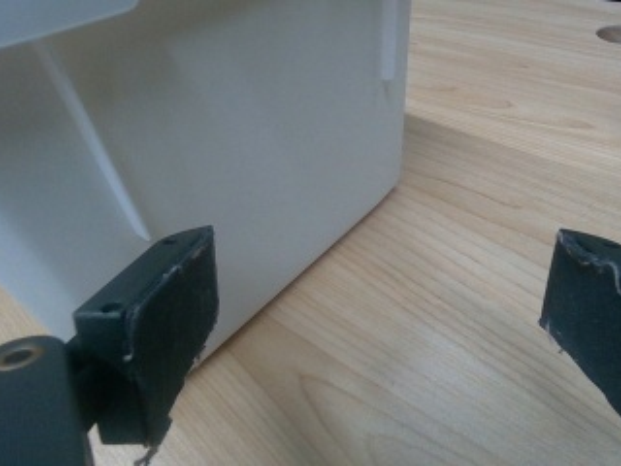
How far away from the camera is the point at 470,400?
0.135m

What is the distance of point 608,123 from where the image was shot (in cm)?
24.0

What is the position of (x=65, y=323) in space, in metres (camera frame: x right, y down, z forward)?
(-0.052, 0.019, 0.094)

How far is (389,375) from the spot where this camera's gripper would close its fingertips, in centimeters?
5.6

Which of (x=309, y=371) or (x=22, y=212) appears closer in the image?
(x=22, y=212)

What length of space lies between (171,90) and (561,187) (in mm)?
190

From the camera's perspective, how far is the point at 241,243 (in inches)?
5.67

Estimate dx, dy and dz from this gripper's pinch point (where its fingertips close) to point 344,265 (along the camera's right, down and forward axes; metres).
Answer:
(-0.001, 0.008, 0.074)

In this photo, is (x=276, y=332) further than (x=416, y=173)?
No

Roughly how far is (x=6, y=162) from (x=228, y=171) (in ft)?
0.177

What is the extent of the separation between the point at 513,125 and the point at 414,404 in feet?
0.623

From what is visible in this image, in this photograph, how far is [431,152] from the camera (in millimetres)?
240

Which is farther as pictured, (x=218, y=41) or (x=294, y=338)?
(x=294, y=338)

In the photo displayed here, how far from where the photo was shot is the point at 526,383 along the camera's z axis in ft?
0.446

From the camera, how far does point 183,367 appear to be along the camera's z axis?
0.260 feet

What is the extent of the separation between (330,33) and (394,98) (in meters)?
0.050

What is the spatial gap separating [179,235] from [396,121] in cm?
12.1

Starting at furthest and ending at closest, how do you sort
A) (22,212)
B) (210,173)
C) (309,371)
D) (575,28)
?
(575,28), (309,371), (210,173), (22,212)

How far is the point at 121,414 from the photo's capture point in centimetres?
6.7

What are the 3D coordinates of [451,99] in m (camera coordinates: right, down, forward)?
(0.096, -0.091, 0.281)

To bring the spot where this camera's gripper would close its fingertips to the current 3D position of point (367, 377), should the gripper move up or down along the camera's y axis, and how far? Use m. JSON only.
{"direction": "down", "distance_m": 0.044}

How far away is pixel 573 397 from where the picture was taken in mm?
130

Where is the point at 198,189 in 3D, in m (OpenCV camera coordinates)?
(-0.031, -0.012, 0.120)

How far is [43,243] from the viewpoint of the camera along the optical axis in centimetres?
9.4

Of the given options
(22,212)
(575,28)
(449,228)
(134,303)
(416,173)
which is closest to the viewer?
(134,303)

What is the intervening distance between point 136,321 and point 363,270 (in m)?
0.127

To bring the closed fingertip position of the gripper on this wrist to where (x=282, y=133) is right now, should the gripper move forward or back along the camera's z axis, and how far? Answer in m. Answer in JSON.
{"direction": "forward", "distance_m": 0.023}
